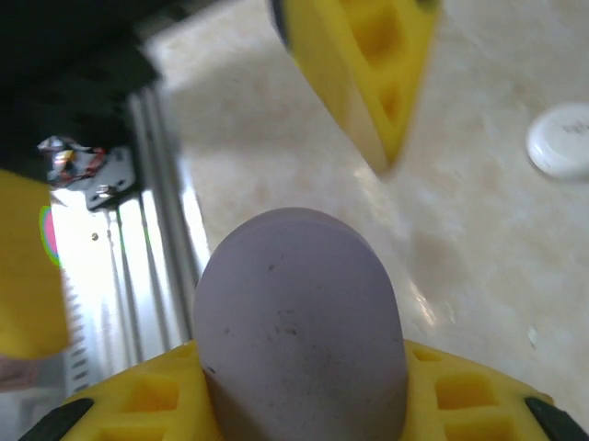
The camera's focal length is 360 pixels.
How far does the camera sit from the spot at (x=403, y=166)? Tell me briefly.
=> Somewhere near 0.275 m.
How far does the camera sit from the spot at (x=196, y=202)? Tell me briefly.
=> Somewhere near 0.339 m.
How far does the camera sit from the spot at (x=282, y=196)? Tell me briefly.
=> Somewhere near 0.306 m.
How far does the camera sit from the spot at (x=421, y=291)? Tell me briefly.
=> Somewhere near 0.244 m.
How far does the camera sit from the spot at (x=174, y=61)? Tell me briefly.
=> Somewhere near 0.411 m.
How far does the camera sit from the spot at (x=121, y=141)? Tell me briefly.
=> Somewhere near 0.388 m.
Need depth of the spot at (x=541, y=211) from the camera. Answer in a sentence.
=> It's roughly 0.232 m from the lens.
